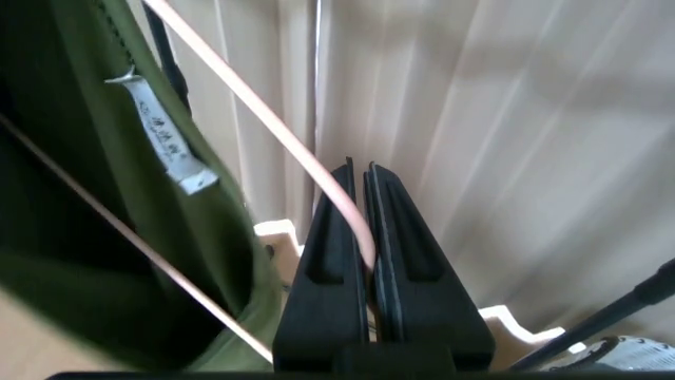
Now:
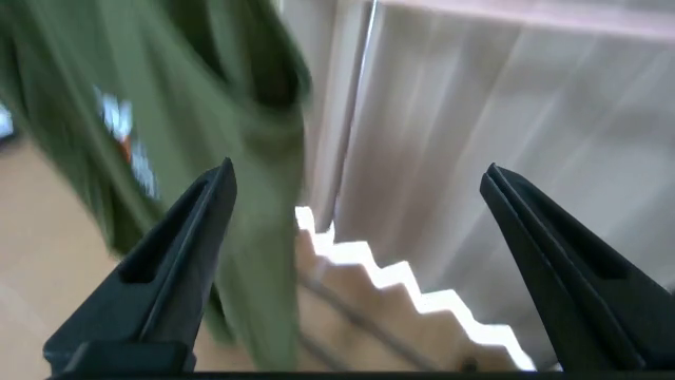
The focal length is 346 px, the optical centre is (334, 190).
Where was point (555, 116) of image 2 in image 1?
[522, 94]
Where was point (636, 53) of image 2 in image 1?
[595, 21]
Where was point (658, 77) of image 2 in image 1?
[618, 42]
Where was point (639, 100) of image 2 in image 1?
[603, 67]
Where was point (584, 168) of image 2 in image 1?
[557, 139]
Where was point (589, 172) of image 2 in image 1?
[561, 142]
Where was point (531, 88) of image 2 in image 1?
[494, 69]
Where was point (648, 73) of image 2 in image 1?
[608, 39]
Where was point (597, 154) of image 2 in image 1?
[568, 124]
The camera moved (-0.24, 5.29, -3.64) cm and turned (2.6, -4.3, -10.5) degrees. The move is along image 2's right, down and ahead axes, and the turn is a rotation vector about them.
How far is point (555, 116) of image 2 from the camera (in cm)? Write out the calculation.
In image 1: (522, 94)
Lens distortion: small
Without the rotation = (522, 94) rotated by (-2.6, 4.3, 10.5) degrees = (569, 146)
Disparity in y = 146 − 116 = 30 px
Pixels from centre = 146 − 190 = -44 px
Depth = (focal length × move down − pixels from centre × move ahead) ÷ disparity = (346 × 5.29 − (-44) × (-3.64)) ÷ 30 = (1830.34 − 160.16) ÷ 30 = 1670.18 ÷ 30 = 55.7 cm
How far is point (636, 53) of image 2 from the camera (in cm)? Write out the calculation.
In image 1: (595, 21)
Lens distortion: small
Without the rotation = (595, 21) rotated by (-2.6, 4.3, 10.5) degrees = (660, 84)
Disparity in y = 84 − 53 = 31 px
Pixels from centre = 84 − 190 = -106 px
Depth = (focal length × move down − pixels from centre × move ahead) ÷ disparity = (346 × 5.29 − (-106) × (-3.64)) ÷ 31 = (1830.34 − 385.84) ÷ 31 = 1444.5 ÷ 31 = 46.6 cm
